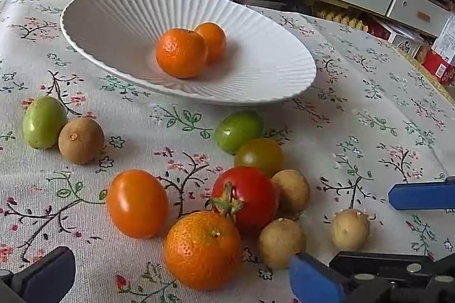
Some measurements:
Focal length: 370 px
Seen from the camera, does reaching the orange tomato at (136, 200) from its right put the hand between the red tomato at (251, 202) and the orange tomato at (136, 200)?
Options: no | yes
Answer: yes
If someone accidentally deleted half the image and the orange tomato at (136, 200) survived, which half went, right or left?
Options: left | right
Answer: right
